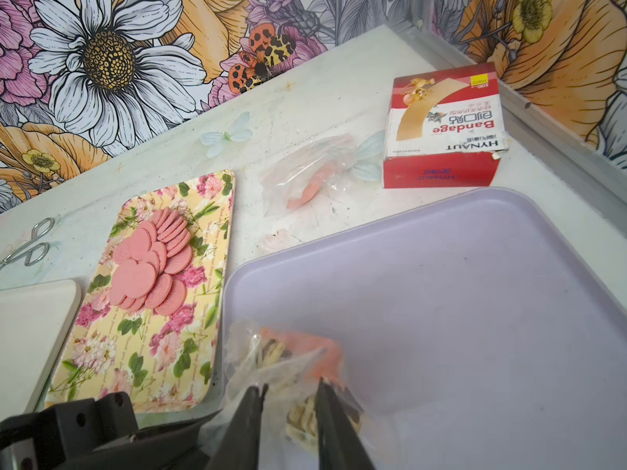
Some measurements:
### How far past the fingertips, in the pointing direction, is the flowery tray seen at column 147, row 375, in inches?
5.1 in

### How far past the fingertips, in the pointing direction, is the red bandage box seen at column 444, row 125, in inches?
9.3 in

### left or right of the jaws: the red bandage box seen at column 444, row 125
right

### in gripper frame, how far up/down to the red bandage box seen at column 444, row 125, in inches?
up 2.7 in

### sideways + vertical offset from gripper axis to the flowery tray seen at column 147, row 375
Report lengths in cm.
left 15.2 cm, down 15.2 cm

